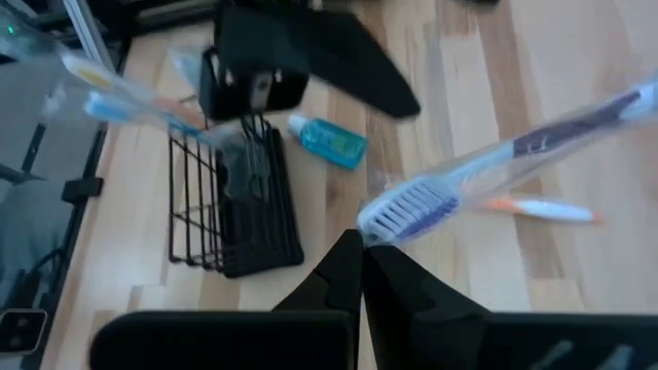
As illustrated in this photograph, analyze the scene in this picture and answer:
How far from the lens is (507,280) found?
0.921 feet

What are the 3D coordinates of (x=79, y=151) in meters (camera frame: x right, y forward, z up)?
(-0.379, 0.499, 0.053)

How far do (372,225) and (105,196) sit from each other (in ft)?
1.435

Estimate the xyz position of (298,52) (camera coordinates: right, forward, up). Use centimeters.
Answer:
(-1.1, 11.8, 4.7)

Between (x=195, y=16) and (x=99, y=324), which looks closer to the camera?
(x=99, y=324)

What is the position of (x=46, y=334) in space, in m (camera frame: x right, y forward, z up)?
(-0.314, 0.366, -0.164)

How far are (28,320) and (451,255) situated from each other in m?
0.442

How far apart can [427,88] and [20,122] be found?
0.680 metres

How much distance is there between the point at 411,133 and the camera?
1.146 feet

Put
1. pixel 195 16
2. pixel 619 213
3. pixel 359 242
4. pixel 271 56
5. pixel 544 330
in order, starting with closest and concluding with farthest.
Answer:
pixel 544 330 < pixel 359 242 < pixel 271 56 < pixel 619 213 < pixel 195 16

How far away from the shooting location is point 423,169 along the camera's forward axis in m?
0.332

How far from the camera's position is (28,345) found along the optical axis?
1.146 feet

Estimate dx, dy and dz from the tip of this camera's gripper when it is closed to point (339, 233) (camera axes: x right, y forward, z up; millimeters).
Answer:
(-1, 222, -28)

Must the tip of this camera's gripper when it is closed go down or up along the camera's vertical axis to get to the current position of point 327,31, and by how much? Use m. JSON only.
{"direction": "up", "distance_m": 0.076}

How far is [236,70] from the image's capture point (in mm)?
136

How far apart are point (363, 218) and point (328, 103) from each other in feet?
0.989

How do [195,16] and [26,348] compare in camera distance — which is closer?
[26,348]

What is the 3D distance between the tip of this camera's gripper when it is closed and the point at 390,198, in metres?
0.017

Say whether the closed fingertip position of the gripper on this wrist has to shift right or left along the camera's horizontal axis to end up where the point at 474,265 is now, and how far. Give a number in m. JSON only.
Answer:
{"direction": "right", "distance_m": 0.116}

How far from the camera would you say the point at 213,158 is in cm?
37.6

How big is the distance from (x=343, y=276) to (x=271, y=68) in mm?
92

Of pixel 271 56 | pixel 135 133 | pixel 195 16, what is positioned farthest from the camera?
pixel 195 16

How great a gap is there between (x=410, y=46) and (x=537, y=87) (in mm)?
142

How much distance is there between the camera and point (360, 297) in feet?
0.221

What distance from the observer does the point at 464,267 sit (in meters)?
0.293

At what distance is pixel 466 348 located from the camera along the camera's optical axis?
0.128 feet

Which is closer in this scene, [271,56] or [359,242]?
[359,242]
